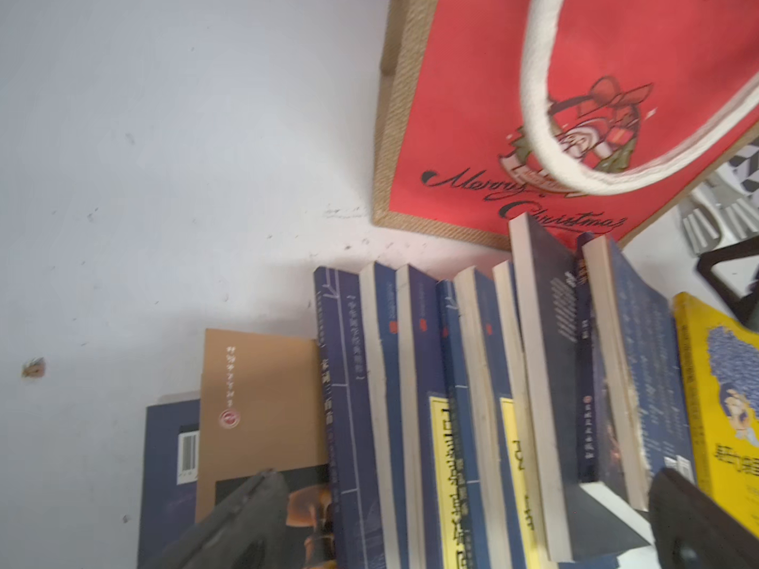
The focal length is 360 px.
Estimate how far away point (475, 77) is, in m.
0.197
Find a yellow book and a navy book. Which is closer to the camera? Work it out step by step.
Yellow book: at (752, 475), depth ~ 29.5 cm
Navy book: at (338, 299), depth ~ 21.9 cm
Compare the depths: 21.9 < 29.5
Answer: navy book
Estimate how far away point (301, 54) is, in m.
0.381
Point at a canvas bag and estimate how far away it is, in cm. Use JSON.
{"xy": [662, 45], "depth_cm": 18.4}
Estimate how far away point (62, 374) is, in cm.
20.8
